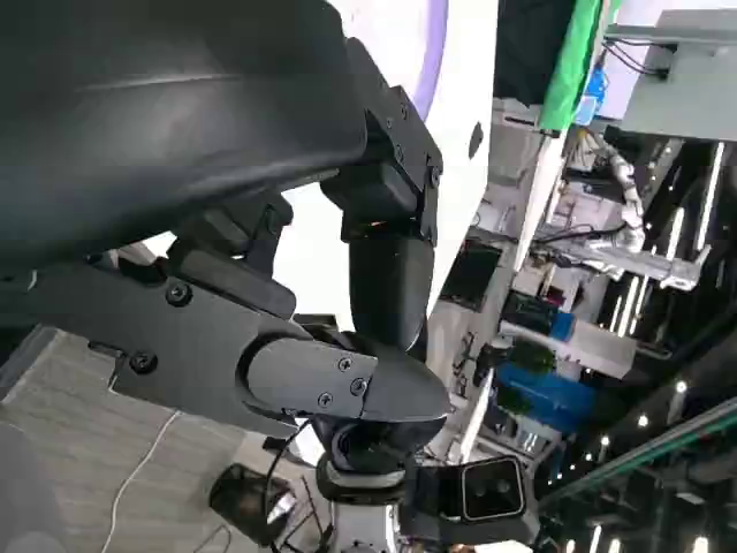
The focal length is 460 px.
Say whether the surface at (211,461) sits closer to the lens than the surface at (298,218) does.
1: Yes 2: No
2
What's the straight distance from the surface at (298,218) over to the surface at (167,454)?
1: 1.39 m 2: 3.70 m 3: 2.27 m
1
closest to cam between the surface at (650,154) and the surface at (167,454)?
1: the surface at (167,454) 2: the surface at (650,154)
1
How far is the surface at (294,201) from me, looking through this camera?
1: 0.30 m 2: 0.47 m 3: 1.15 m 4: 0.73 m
1
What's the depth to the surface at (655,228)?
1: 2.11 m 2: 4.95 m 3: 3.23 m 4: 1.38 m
2
